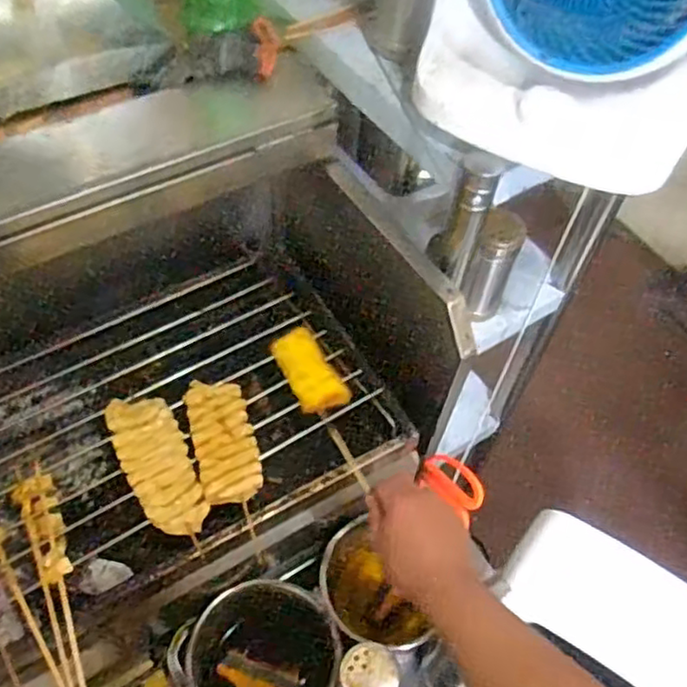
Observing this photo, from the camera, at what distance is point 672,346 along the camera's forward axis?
2425mm

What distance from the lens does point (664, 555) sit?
2.33 meters

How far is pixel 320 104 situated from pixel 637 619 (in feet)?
2.66

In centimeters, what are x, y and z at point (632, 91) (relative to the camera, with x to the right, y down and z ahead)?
(25.0, -21.4, 60.1)

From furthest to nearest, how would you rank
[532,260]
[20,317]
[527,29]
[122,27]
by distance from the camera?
[532,260], [20,317], [122,27], [527,29]

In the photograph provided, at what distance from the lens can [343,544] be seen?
0.82 m

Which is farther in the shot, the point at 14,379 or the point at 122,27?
the point at 14,379

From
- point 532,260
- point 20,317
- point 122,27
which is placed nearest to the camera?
point 122,27

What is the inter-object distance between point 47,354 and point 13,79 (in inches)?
12.21

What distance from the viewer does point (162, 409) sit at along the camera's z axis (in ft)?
2.50

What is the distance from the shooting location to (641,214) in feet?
7.94

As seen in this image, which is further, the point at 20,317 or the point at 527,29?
the point at 20,317

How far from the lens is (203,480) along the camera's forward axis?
68.8 centimetres

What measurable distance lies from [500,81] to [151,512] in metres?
0.52

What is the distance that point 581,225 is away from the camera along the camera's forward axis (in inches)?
35.37

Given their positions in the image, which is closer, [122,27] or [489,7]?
[489,7]

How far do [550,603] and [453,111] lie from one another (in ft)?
2.24

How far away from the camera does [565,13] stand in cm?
56.5

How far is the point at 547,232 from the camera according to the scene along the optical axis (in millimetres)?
926

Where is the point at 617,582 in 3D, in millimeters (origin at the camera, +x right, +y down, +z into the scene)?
(400, 352, 961)

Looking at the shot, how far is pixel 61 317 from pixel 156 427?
0.21 m

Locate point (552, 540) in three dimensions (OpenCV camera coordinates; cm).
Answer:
(31.2, 29.7, 98.5)

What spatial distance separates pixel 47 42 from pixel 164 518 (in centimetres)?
49.0
